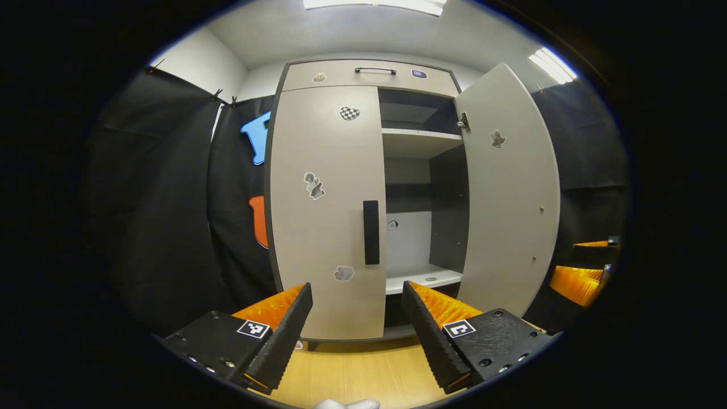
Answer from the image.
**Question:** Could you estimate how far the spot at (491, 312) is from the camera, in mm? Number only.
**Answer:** 67

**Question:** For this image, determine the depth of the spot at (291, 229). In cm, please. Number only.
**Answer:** 38.2

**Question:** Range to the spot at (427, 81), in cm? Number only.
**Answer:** 40.3

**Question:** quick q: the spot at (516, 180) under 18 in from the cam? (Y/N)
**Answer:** Y

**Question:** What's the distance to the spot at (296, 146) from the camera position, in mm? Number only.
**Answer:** 377

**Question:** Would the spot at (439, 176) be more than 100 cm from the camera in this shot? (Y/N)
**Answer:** N

